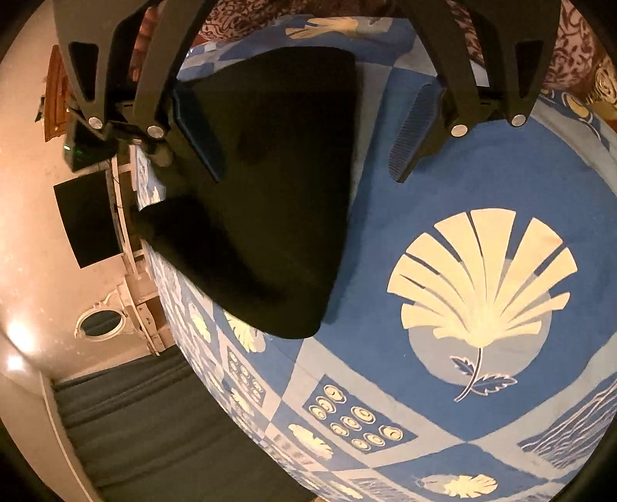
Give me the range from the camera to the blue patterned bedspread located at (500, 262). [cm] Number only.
10

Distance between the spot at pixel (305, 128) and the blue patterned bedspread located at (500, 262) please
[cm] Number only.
14

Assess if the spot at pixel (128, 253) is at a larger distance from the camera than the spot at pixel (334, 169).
yep

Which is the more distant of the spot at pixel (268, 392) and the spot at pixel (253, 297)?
spot at pixel (268, 392)

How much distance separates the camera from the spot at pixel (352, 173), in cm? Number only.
15

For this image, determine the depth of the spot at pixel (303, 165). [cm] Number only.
14

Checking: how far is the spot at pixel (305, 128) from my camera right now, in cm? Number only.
13

